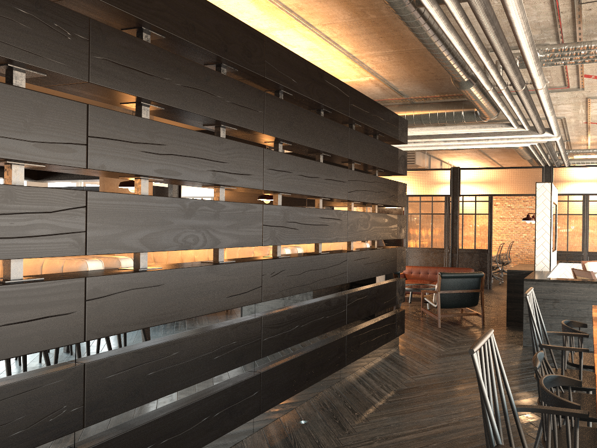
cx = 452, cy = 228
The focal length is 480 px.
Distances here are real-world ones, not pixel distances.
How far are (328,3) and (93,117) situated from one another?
198cm

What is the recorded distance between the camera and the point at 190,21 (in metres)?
2.71

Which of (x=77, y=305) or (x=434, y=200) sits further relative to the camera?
(x=434, y=200)

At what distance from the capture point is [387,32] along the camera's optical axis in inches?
164

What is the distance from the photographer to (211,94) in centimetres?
287

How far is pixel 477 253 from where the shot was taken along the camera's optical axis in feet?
37.6

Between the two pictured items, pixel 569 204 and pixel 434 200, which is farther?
pixel 434 200

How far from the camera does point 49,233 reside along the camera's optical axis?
6.61 feet

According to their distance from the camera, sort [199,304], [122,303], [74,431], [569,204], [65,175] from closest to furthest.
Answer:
[74,431], [122,303], [199,304], [65,175], [569,204]

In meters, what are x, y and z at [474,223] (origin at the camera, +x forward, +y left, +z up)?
(11.47, -0.53, 0.14)

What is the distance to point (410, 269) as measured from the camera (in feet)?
33.0

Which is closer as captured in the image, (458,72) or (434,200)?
(458,72)

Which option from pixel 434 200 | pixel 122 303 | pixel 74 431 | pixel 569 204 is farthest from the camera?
pixel 434 200

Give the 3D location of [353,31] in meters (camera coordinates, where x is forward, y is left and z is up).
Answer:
(4.14, 0.85, 1.68)

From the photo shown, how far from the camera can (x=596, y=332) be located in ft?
9.98

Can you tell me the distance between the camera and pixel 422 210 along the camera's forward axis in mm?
11844

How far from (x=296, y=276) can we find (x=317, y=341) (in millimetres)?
720

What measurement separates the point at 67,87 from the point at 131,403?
1.54m

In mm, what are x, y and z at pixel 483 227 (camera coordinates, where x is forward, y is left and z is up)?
(11429, -737, 26)

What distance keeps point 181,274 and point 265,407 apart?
49.0 inches

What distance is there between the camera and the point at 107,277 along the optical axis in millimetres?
2261

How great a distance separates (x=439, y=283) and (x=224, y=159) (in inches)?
171

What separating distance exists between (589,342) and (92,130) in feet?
16.8
